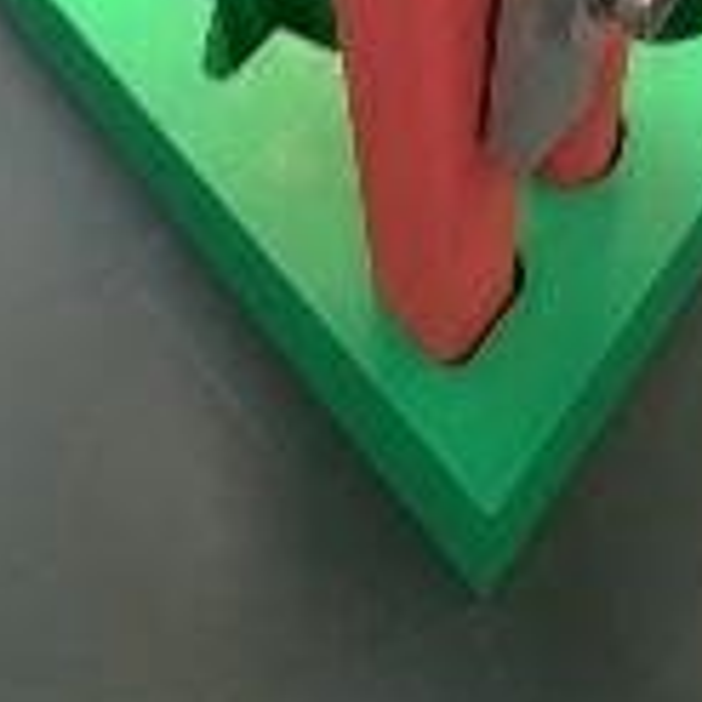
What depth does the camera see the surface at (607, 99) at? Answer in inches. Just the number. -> 6.9
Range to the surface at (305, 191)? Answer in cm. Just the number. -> 20.0
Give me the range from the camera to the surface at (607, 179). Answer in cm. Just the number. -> 19.3
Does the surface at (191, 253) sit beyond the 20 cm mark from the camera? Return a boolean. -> true
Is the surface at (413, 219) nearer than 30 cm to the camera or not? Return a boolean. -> true
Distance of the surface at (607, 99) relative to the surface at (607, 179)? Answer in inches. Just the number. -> 0.8
